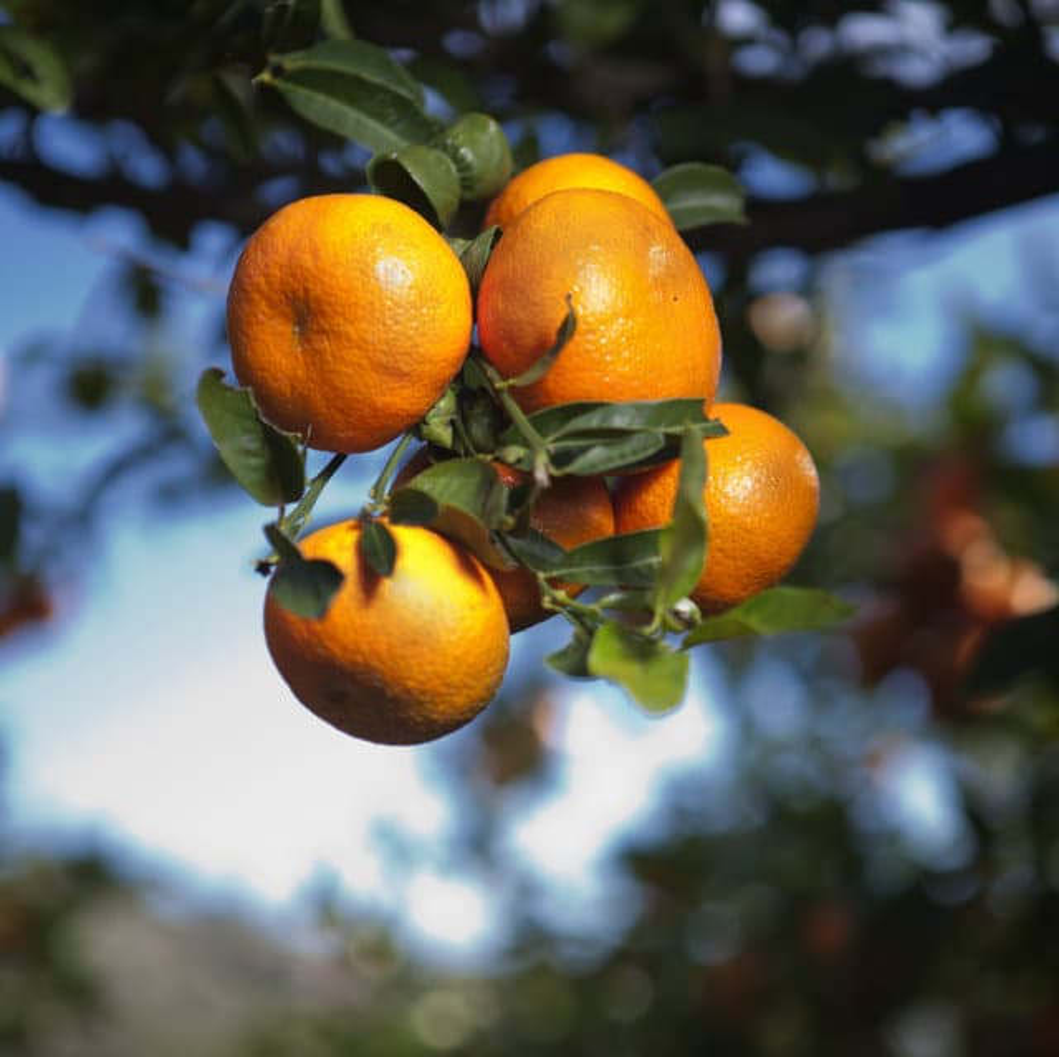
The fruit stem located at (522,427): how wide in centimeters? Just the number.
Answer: 0.4
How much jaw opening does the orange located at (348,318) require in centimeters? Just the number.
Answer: 6.9
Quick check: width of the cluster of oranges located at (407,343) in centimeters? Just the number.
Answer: 16.8
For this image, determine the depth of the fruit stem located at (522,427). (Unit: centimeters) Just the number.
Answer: 49.0
